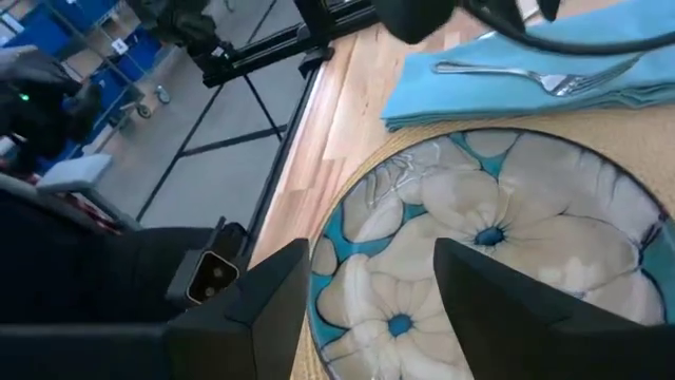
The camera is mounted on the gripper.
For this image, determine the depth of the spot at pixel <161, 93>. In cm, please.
roughly 333.9 centimetres
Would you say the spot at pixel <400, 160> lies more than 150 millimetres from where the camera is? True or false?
true
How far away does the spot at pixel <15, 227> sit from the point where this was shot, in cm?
roughly 74.8 centimetres
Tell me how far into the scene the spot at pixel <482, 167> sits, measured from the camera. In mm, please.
roughly 256 millimetres
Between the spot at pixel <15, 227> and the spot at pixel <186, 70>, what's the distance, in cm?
roughly 335.8 centimetres
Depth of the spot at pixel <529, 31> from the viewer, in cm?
roughly 32.8 centimetres
